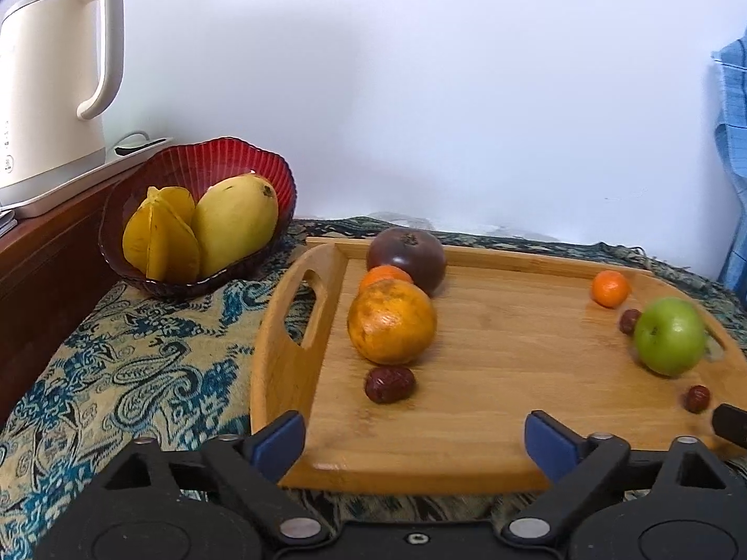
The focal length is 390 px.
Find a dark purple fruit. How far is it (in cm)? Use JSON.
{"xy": [406, 260], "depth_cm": 29.6}
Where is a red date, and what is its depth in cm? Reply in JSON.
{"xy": [389, 383], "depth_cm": 21.2}
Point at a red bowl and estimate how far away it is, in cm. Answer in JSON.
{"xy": [209, 163], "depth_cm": 38.7}
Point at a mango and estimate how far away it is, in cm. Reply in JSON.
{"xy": [235, 223], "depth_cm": 30.0}
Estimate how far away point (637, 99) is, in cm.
46.6
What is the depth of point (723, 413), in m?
0.179
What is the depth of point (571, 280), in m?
0.381
